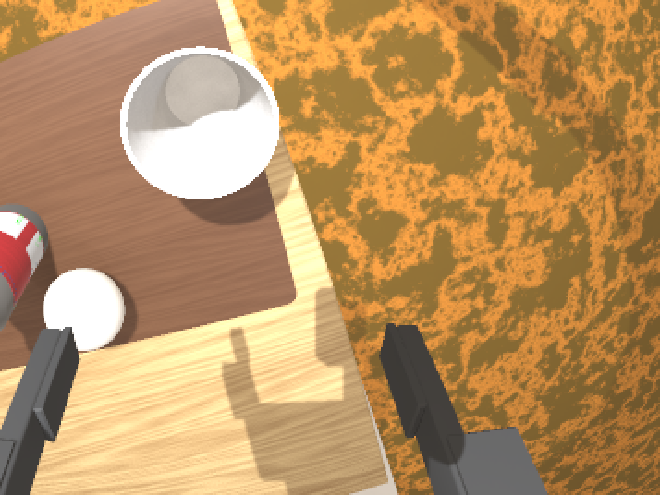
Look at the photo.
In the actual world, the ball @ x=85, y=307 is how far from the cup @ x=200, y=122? 15.8 centimetres
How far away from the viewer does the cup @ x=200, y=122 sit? 33.2 centimetres
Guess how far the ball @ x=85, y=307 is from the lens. 32.3 centimetres
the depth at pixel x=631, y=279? 157.5 centimetres
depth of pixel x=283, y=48 98.5 centimetres
